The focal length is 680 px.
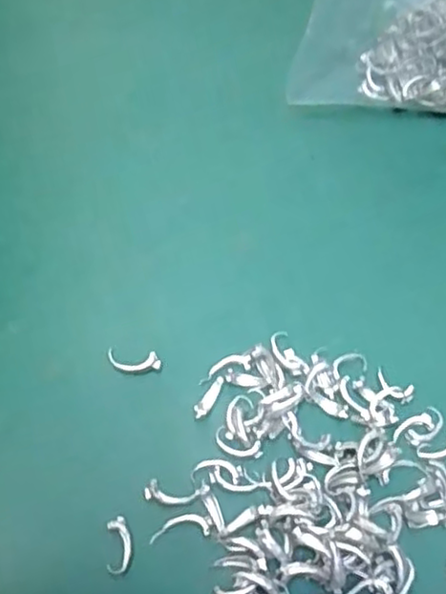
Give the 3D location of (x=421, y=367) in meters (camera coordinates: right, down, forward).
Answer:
(0.092, 0.032, 0.317)

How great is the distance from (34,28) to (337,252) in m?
0.228

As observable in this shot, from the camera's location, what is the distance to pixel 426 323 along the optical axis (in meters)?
0.329

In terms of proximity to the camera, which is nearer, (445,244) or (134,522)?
(134,522)

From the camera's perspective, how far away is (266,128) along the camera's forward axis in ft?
1.207

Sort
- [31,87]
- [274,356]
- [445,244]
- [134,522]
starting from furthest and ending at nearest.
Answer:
[31,87] > [445,244] > [274,356] > [134,522]

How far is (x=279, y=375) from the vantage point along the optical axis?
0.312 m

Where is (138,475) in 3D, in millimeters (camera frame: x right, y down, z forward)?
(-36, 75, 290)

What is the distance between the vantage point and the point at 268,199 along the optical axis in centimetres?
35.2

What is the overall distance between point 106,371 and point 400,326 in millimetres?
141

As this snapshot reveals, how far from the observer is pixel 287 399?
0.990 ft

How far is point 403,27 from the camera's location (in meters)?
0.391

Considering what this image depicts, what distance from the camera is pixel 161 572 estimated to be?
27.6 centimetres

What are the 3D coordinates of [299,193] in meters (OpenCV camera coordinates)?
(0.040, -0.054, 0.353)

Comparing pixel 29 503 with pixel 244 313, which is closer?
pixel 29 503

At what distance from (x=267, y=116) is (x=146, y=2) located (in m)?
0.109

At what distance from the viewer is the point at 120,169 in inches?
14.06

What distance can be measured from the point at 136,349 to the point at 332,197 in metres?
0.129

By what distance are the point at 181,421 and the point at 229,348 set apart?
41 millimetres

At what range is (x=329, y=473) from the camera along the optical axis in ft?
0.962

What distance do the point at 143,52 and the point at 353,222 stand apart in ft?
0.515

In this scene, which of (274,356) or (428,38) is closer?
(274,356)

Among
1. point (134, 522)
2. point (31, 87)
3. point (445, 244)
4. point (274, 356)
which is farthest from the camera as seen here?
point (31, 87)
